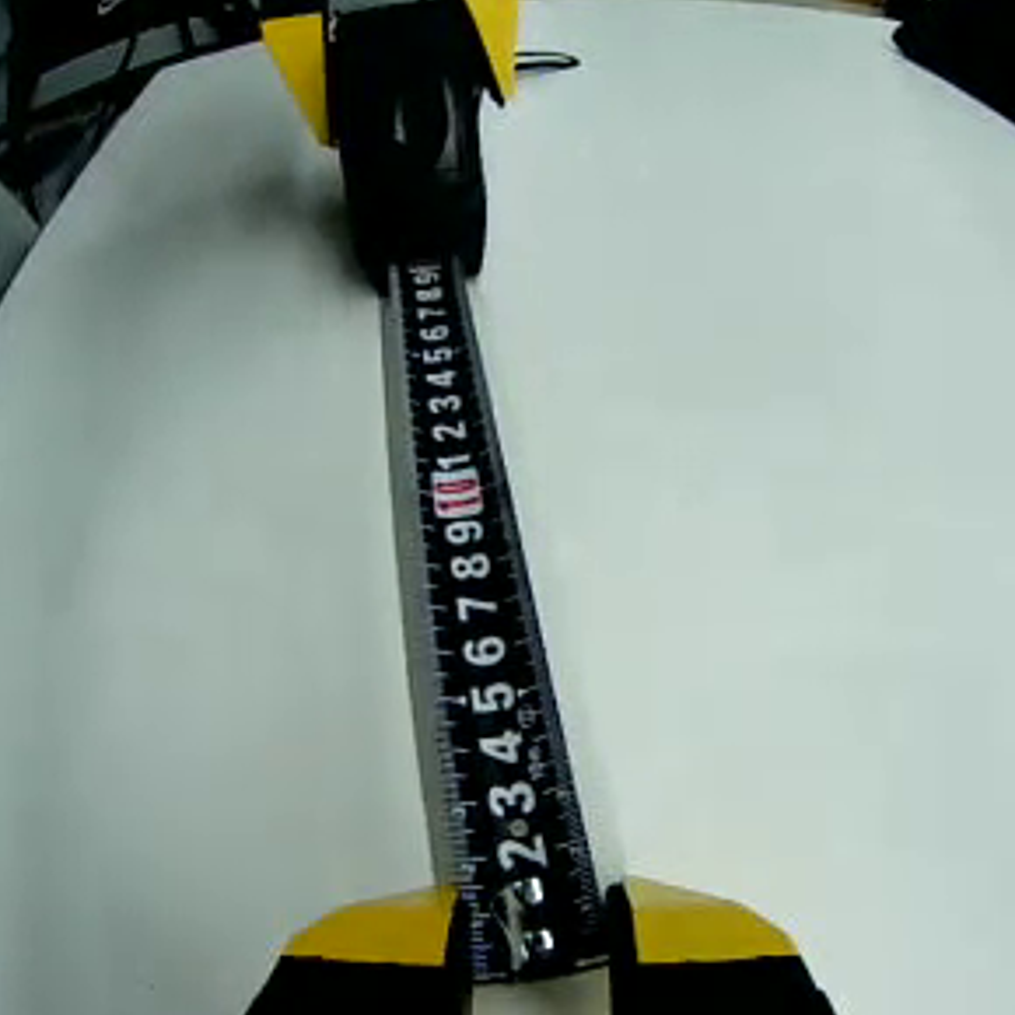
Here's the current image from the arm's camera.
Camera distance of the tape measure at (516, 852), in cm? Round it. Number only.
12
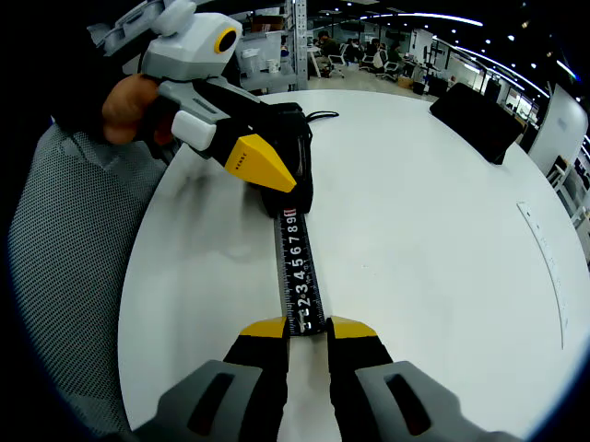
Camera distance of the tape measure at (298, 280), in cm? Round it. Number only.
12
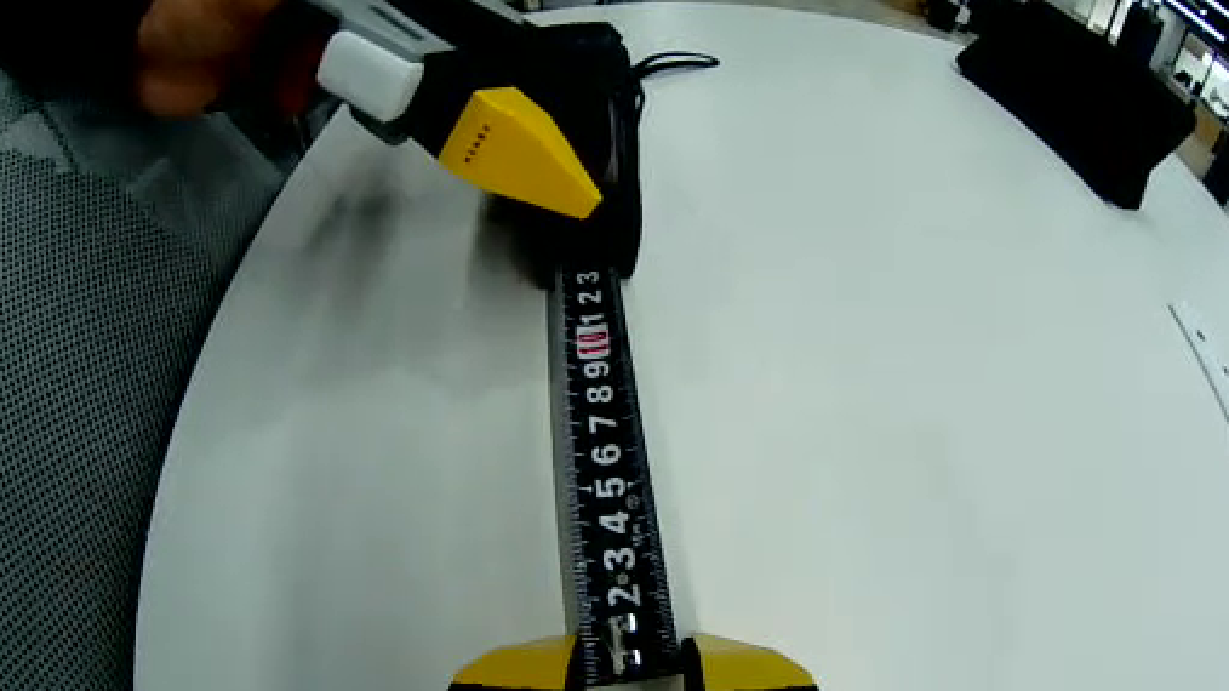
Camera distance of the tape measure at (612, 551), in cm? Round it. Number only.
12
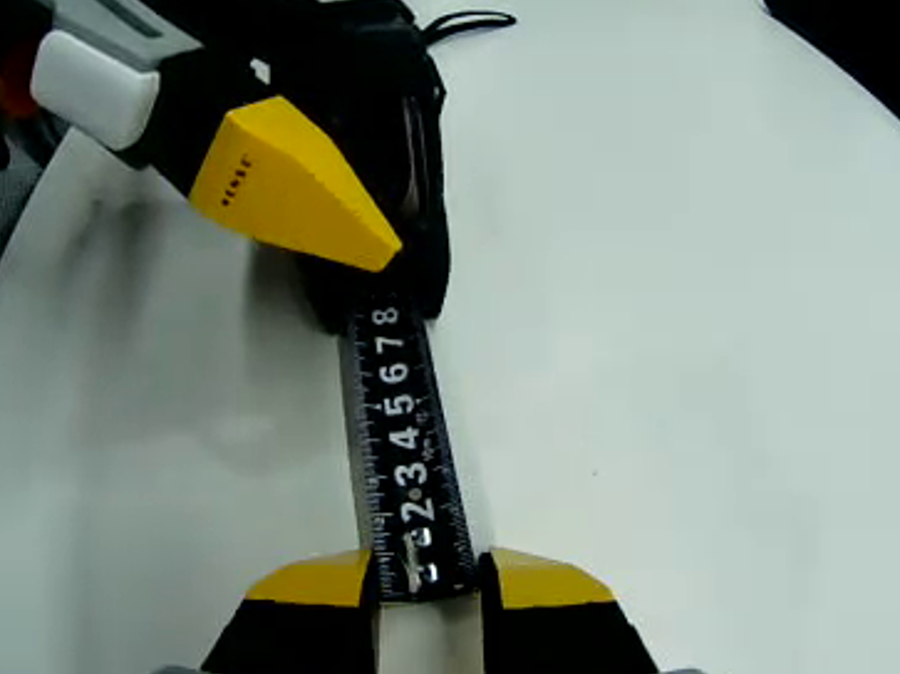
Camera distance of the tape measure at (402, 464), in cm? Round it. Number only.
12
